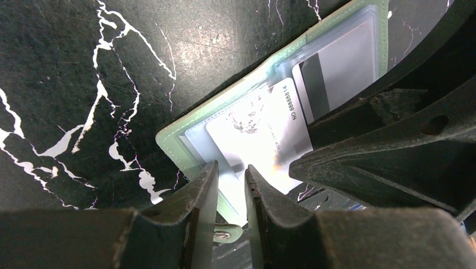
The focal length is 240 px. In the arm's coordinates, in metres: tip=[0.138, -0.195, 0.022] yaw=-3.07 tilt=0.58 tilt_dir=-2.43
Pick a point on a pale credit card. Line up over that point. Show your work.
Pale credit card: pixel (258, 133)
Going straight down, the gripper lands at: (228, 163)
Offset right in the picture ≈ 0.019 m
Offset up in the picture ≈ 0.019 m
Picture right, in the arm's axes = (cos(yaw), sin(yaw)) = (cos(-3.07), sin(-3.07)) = (-0.997, -0.072)
Picture up, in the arm's axes = (-sin(yaw), cos(yaw)) = (0.072, -0.997)
Move = offset right · picture right + offset up · picture up = 0.019 · (-0.997, -0.072) + 0.019 · (0.072, -0.997) = (-0.018, -0.020) m
Goal = tip + move = (0.138, -0.195) + (-0.018, -0.020) = (0.120, -0.215) m
Length of the move = √((-0.018)² + (-0.020)²) = 0.027 m
Lined up to begin with (within 0.02 m)? 0.027 ≥ 0.02, so no
